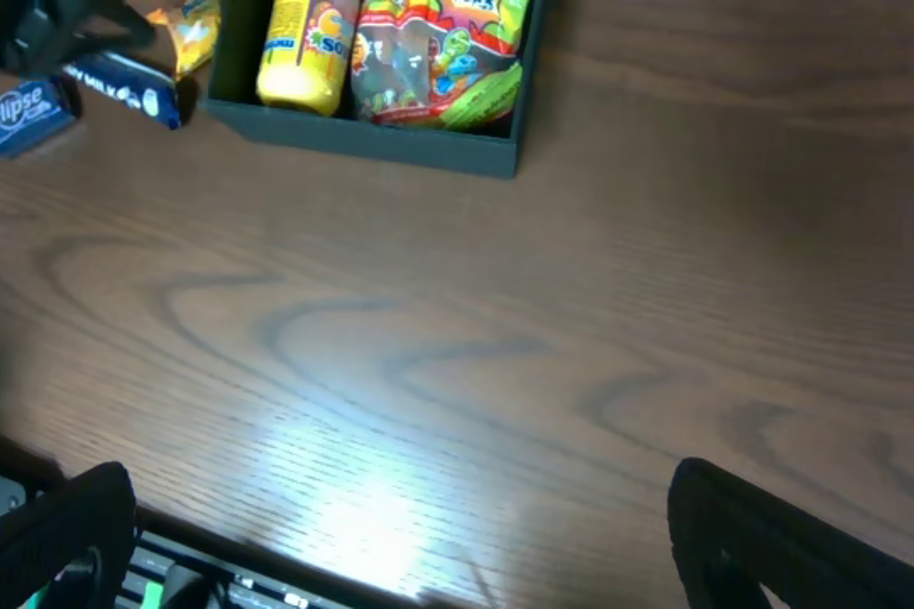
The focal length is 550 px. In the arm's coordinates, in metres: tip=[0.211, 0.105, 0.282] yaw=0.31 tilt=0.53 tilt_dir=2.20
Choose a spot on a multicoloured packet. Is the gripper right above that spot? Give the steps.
Multicoloured packet: at (437, 68)
Going straight down, the gripper lands at: (471, 380)
Gap right in the image: about -0.019 m
Gap up in the image: about 0.207 m
Image right, in the arm's axes = (cos(yaw), sin(yaw)) = (cos(0.31), sin(0.31)) = (0.952, 0.305)
Image up, in the arm's axes = (-sin(yaw), cos(yaw)) = (-0.305, 0.952)
Move = gap right * image right + gap up * image up = -0.019 * (0.952, 0.305) + 0.207 * (-0.305, 0.952) = (-0.081, 0.191) m
New position = tip + move = (0.211, 0.105) + (-0.081, 0.191) = (0.130, 0.296) m
Distance to move = sqrt((-0.081)^2 + 0.191^2) = 0.207 m
Lined up (within 0.02 m)? 0.207 >= 0.02, so no
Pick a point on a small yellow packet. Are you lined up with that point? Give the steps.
Small yellow packet: at (192, 31)
Going straight down, the gripper lands at: (471, 380)
Gap right in the image: about -0.194 m
Gap up in the image: about 0.249 m
Image right, in the arm's axes = (cos(yaw), sin(yaw)) = (cos(0.31), sin(0.31)) = (0.952, 0.305)
Image up, in the arm's axes = (-sin(yaw), cos(yaw)) = (-0.305, 0.952)
Move = gap right * image right + gap up * image up = -0.194 * (0.952, 0.305) + 0.249 * (-0.305, 0.952) = (-0.261, 0.178) m
New position = tip + move = (0.211, 0.105) + (-0.261, 0.178) = (-0.050, 0.283) m
Distance to move = sqrt((-0.261)^2 + 0.178^2) = 0.316 m
Lined up (within 0.02 m)? 0.316 >= 0.02, so no
